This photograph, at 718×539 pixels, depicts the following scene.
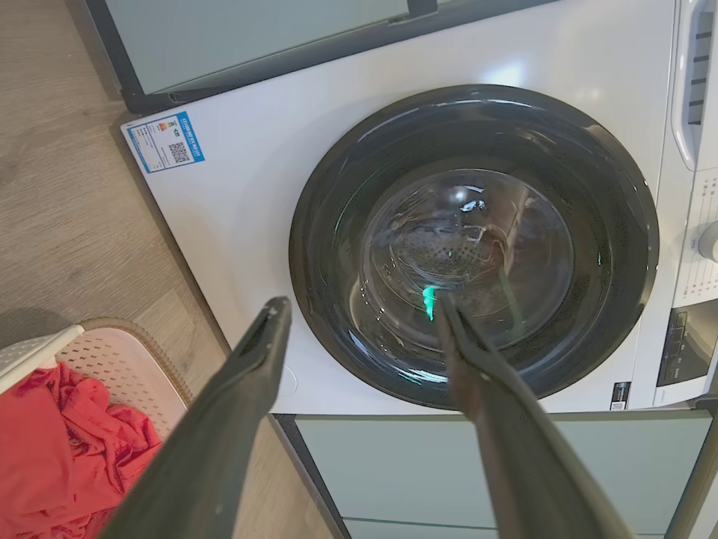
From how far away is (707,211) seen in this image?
1.328 feet

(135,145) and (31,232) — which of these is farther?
(135,145)

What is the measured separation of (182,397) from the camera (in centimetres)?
44.6

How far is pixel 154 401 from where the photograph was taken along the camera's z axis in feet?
1.49

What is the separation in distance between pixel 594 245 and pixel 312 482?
3.078 ft

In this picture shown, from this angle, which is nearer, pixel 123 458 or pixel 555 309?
pixel 123 458

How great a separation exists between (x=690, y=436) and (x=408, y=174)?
680 mm

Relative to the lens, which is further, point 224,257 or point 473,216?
point 224,257

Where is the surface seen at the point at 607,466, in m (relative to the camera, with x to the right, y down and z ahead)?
(0.486, 0.385, 0.689)

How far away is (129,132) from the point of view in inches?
21.43

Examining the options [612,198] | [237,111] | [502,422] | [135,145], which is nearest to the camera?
[502,422]

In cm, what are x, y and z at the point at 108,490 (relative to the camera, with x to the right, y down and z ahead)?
(-28.9, 25.5, 42.4)

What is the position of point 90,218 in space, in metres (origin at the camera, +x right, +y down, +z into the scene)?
(-0.378, -0.072, 0.519)

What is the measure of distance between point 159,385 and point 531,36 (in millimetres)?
568

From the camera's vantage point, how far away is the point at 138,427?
0.46m

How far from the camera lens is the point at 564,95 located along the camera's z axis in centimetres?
37.9

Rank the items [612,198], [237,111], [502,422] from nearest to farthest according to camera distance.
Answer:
1. [502,422]
2. [612,198]
3. [237,111]

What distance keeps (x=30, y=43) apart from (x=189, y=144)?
0.23 metres

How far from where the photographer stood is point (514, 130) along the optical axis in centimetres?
39.4

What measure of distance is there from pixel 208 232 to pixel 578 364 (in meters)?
0.60

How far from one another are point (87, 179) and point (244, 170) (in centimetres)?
22.2

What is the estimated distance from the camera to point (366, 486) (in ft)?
2.99

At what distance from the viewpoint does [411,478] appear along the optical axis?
2.791ft
